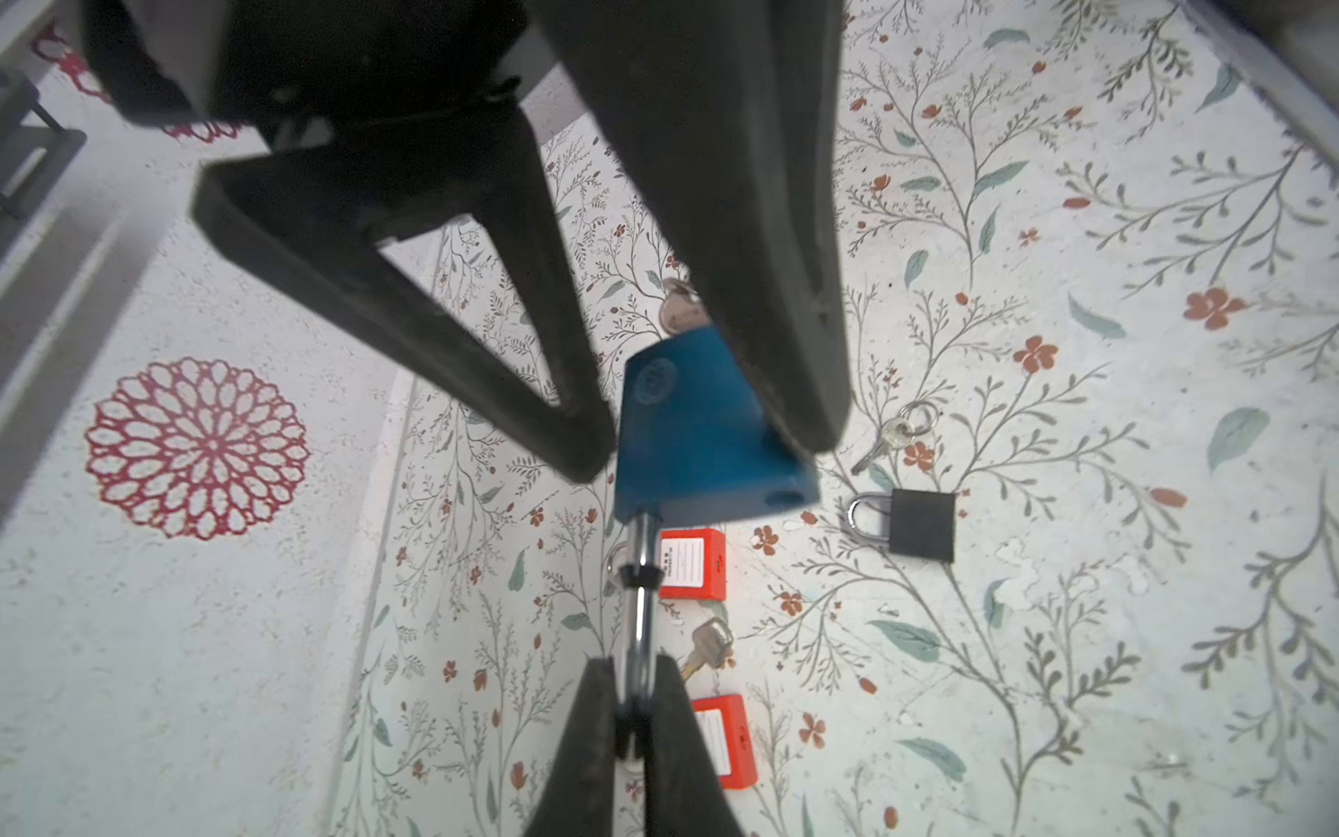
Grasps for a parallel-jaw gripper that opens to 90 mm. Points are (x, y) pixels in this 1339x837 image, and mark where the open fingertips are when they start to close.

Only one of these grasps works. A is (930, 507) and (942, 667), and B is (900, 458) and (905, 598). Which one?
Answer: B

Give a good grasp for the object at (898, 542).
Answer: [[895, 579], [900, 472]]

